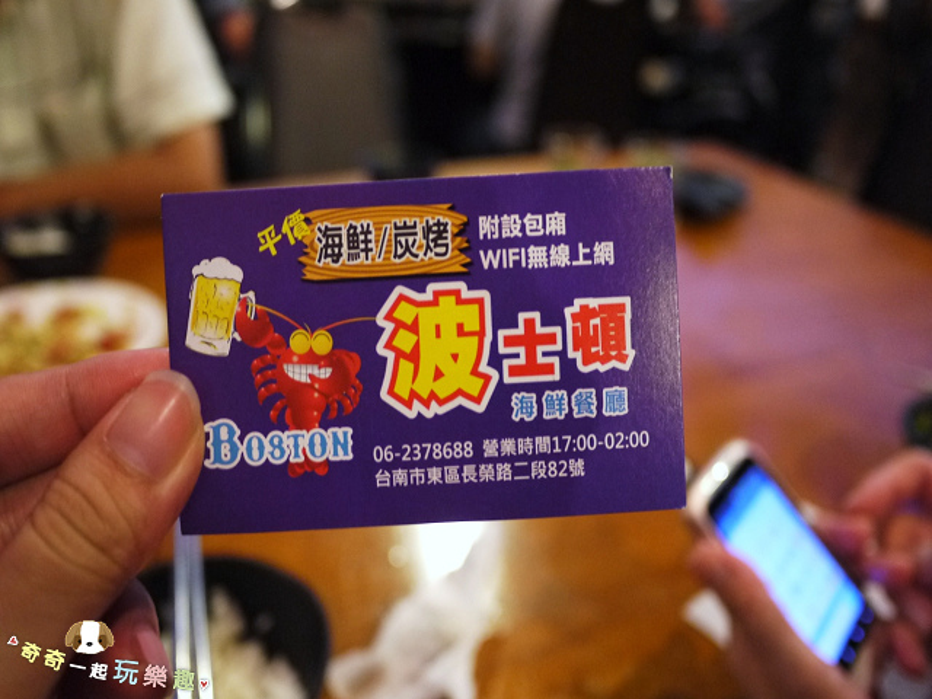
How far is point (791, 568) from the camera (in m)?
0.396
